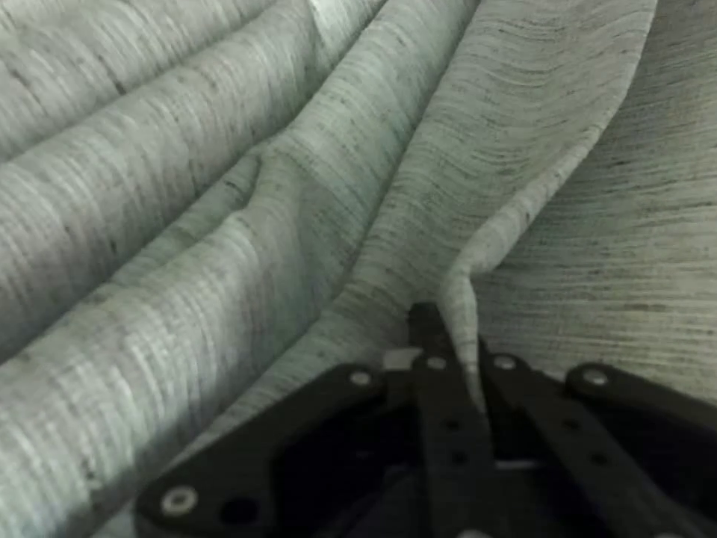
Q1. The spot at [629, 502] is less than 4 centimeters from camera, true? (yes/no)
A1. no

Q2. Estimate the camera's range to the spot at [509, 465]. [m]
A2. 0.098 meters

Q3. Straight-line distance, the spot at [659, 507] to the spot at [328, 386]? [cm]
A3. 6.2 centimeters

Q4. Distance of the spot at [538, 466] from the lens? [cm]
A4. 9.8 centimeters

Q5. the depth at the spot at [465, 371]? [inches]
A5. 5.3 inches

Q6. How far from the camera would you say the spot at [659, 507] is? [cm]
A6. 7.7 centimeters

